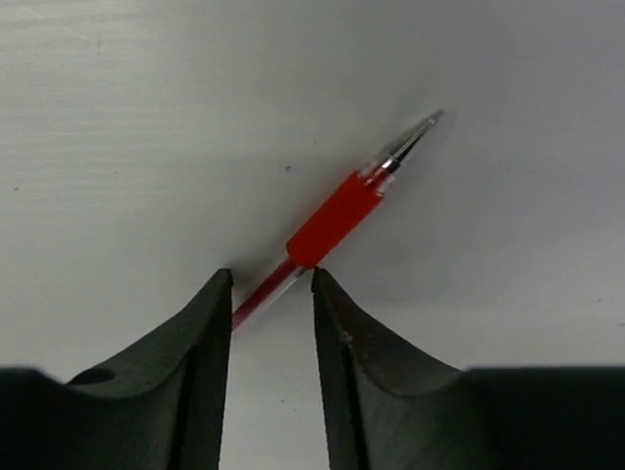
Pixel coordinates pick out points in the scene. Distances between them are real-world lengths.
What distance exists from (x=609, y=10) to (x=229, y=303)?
0.114 meters

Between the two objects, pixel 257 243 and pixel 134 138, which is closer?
pixel 134 138

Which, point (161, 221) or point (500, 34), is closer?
point (500, 34)

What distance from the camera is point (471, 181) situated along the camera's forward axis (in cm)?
13.8

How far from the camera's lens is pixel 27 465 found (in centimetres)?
3.3

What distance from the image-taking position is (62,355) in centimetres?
16.4

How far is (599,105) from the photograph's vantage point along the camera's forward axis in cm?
12.8

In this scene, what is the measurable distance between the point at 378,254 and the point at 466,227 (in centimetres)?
2.6

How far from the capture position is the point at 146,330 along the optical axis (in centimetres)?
16.1

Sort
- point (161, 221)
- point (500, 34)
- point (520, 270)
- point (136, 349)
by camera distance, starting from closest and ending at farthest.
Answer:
point (136, 349)
point (500, 34)
point (161, 221)
point (520, 270)

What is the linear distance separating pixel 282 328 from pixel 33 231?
8.2 centimetres

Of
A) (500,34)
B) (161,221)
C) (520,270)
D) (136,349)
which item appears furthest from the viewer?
(520,270)

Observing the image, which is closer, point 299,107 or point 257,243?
point 299,107

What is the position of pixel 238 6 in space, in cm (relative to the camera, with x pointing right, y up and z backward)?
(-1.6, 5.0, -10.5)

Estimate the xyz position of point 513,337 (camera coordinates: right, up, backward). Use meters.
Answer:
(0.070, -0.036, -0.179)

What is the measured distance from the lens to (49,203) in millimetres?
129

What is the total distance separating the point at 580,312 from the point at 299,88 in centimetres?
12.5

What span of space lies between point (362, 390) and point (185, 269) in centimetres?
9.1

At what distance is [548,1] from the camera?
111 millimetres

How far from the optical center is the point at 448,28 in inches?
4.43

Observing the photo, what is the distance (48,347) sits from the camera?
0.162m

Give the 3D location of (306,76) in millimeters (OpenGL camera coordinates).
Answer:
(-1, 37, -116)
